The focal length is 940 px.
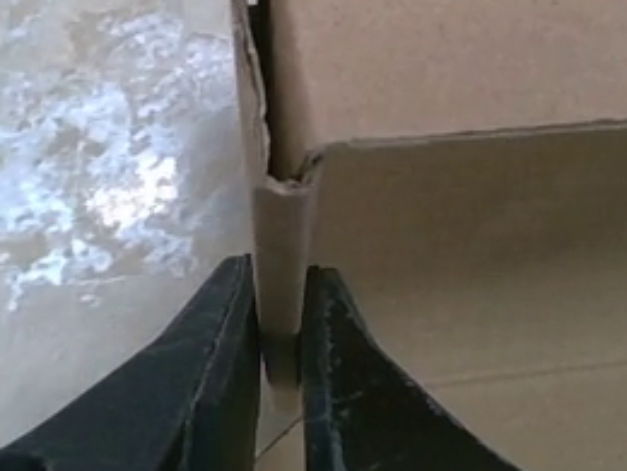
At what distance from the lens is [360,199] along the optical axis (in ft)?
0.621

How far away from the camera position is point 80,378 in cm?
21.5

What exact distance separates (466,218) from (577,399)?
0.041 metres

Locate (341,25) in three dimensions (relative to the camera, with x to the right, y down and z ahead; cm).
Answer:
(0.2, -1.8, 7.9)

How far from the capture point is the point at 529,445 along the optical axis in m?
0.185

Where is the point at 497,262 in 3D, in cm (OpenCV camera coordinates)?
(3.5, 0.5, 18.0)

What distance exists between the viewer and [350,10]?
0.080 m

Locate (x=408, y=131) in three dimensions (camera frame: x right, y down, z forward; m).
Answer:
(0.008, -0.009, 0.077)

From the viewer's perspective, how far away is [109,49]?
220 millimetres

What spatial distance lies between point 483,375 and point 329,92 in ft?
0.378

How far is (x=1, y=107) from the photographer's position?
21.6cm

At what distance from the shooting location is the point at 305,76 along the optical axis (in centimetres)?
7.8

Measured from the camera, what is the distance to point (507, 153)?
18.7cm

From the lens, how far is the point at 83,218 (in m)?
0.217
